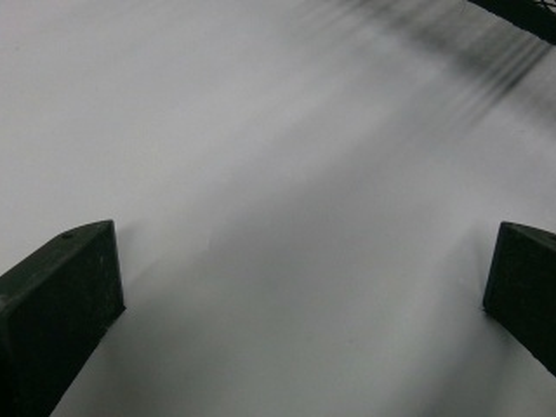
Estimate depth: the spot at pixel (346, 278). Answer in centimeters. 13.2
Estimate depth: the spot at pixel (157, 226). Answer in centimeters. 13.8
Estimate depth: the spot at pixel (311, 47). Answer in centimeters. 18.2
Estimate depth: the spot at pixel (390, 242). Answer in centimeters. 13.9
